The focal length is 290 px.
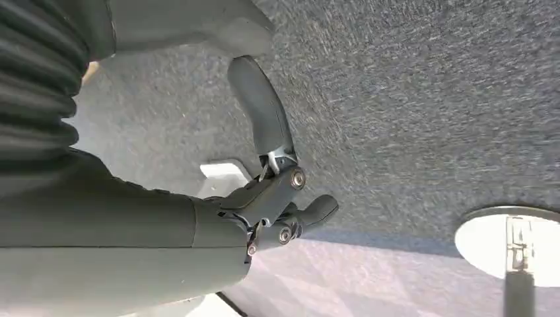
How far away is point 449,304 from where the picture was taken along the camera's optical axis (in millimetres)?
1236

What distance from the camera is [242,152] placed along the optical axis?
1197 millimetres

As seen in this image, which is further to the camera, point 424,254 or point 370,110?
point 424,254

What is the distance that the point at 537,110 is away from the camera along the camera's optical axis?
572mm

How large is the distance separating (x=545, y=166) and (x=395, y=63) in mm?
420

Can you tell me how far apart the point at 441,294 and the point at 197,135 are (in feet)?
4.088

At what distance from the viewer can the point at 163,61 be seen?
3.273ft

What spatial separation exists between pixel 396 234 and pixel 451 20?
30.35 inches

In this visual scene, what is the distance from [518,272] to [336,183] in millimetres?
530

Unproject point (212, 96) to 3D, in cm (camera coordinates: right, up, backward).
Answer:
(-24.0, 22.9, -101.5)

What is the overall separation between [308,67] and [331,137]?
0.744 ft

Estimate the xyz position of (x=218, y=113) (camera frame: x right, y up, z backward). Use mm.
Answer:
(-233, 175, -1071)

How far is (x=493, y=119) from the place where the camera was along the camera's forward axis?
61.9 centimetres

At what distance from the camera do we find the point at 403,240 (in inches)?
42.16

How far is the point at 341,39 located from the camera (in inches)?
24.34

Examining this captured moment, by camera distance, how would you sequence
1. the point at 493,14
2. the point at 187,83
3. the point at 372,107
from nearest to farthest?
1. the point at 493,14
2. the point at 372,107
3. the point at 187,83

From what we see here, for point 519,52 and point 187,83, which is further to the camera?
point 187,83

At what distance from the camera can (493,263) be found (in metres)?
0.858

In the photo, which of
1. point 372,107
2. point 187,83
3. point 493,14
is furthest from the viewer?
point 187,83

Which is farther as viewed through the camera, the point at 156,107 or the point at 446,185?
the point at 156,107

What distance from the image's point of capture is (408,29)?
55.4cm

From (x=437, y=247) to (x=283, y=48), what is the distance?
87.4 centimetres

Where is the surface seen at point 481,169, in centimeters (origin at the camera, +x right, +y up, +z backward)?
(50.9, -2.3, -71.9)
